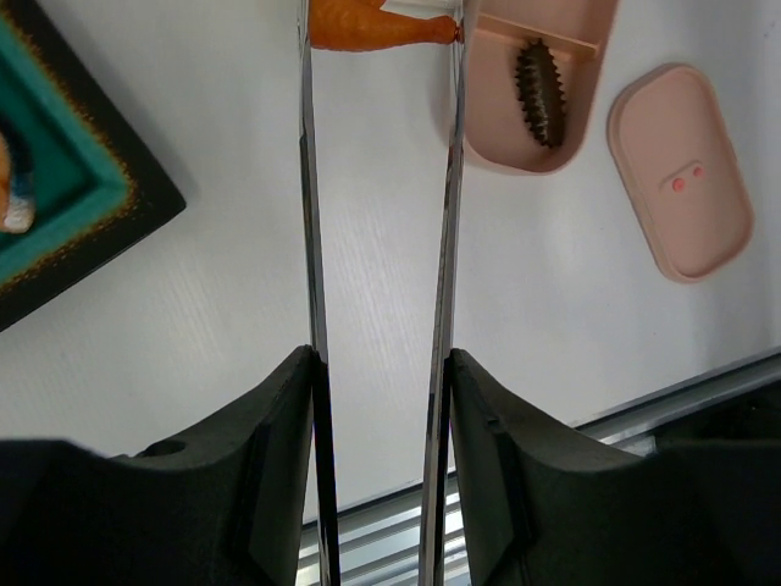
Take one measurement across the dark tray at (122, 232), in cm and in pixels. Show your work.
Actual size ≈ 9.0 cm
Opposite edges: (14, 166), (161, 166)
Size in the image = 161 − 14 = 147 px
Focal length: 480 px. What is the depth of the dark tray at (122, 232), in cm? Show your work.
Distance = focal length × actual size ÷ size in the image = 480 × 9.0 ÷ 147 = 29.4 cm
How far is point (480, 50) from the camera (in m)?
0.35
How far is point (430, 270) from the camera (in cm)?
38.5
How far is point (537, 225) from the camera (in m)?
0.40
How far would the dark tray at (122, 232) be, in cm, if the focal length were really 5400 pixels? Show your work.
Distance = focal length × actual size ÷ size in the image = 5400 × 9.0 ÷ 147 = 330.6 cm
